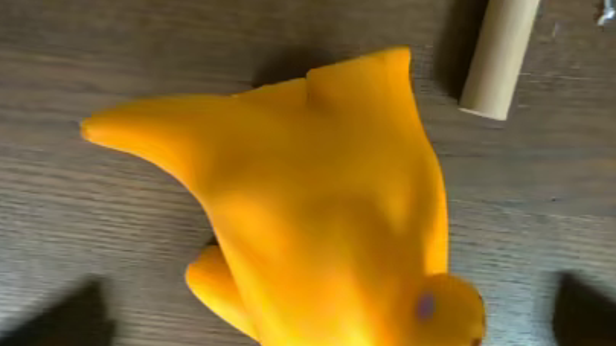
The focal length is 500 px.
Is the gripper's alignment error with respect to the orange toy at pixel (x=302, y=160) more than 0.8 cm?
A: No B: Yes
B
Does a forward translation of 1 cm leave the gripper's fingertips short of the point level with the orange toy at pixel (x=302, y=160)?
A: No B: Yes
B
